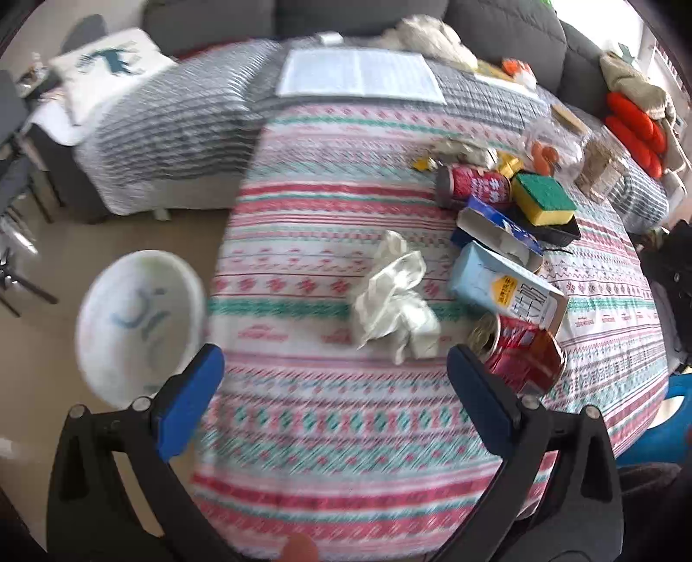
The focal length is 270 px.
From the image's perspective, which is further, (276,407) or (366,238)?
(366,238)

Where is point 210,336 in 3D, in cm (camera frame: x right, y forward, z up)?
(-10.9, 21.1, -5.6)

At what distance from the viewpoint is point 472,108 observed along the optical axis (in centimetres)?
39.1

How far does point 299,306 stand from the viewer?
0.223m

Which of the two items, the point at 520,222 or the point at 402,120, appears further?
the point at 402,120

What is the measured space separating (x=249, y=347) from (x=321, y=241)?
120 mm

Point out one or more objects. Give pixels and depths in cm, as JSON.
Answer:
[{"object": "crumpled tissue", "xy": [396, 303], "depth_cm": 18.9}, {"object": "pale blue milk carton", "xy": [506, 290], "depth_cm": 19.4}, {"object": "white bin", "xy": [139, 324], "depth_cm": 32.1}]

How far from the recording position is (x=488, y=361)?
0.164 meters

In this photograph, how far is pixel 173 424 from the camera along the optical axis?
0.198 feet

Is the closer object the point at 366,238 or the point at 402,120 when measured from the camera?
the point at 366,238

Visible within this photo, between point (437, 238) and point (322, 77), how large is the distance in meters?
0.360

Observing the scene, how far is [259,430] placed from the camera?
0.169 meters

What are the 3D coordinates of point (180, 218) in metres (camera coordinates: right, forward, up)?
(-0.451, 0.672, 0.156)

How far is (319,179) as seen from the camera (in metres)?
0.302

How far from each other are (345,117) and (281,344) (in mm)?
350

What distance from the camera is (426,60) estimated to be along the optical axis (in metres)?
0.433

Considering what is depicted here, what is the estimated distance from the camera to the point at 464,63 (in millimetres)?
454

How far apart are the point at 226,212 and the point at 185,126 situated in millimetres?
292
